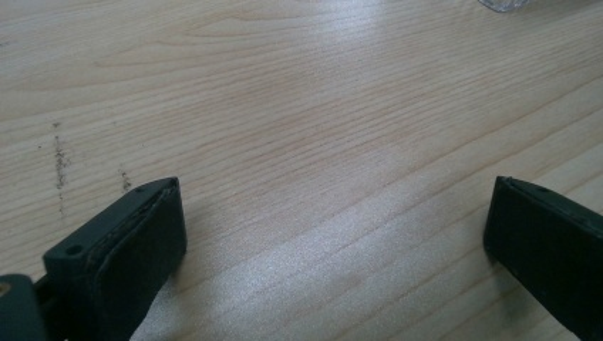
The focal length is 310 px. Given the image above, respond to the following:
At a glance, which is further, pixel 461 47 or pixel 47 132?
pixel 461 47

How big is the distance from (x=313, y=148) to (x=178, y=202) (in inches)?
2.14

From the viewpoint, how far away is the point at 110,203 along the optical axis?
0.11 meters

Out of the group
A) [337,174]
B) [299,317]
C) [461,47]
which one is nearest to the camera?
[299,317]

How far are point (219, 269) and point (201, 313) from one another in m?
0.01

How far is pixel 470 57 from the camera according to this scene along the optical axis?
0.14m

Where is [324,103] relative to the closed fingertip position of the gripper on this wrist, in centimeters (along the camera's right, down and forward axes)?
(0.0, -3.5, 1.3)

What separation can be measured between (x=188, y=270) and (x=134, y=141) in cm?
5.5

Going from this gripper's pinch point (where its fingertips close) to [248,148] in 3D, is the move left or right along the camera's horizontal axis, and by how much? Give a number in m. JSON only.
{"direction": "left", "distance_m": 0.030}

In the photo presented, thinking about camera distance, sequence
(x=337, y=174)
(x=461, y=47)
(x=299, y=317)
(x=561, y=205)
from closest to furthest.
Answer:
(x=561, y=205) < (x=299, y=317) < (x=337, y=174) < (x=461, y=47)

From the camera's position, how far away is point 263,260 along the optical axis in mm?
100

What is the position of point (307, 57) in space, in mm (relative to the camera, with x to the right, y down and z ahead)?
(3, -50, 136)

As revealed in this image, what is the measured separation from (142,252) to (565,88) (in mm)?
168

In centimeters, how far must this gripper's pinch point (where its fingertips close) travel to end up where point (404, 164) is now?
3.0

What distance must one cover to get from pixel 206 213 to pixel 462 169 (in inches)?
3.69

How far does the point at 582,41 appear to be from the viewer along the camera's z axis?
0.14m

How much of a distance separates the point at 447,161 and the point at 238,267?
0.08 meters

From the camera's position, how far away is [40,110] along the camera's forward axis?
0.12m

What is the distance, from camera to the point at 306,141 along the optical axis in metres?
0.12

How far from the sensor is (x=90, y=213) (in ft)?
0.34

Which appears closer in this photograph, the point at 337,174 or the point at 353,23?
the point at 337,174

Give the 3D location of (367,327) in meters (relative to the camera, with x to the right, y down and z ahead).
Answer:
(0.020, 0.047, 0.091)

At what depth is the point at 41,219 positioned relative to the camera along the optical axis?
0.342 ft

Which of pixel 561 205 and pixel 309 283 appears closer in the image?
pixel 561 205

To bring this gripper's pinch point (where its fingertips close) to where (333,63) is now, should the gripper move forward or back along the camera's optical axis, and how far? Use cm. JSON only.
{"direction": "forward", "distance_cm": 2.2}

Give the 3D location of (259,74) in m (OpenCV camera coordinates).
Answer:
(-0.018, -0.041, 0.132)

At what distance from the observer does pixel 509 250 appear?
8.1 cm
